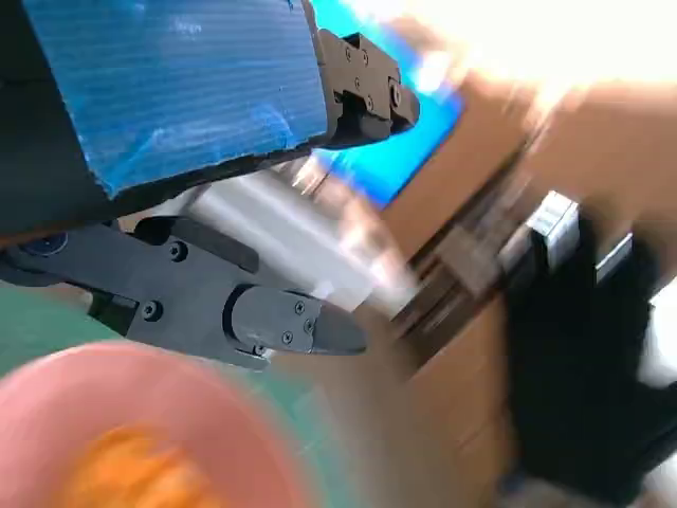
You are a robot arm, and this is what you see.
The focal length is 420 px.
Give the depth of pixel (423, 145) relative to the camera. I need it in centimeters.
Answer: approximately 129.7 cm
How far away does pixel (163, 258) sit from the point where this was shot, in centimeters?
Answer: approximately 8.4 cm
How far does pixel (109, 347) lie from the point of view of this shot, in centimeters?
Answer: approximately 24.5 cm
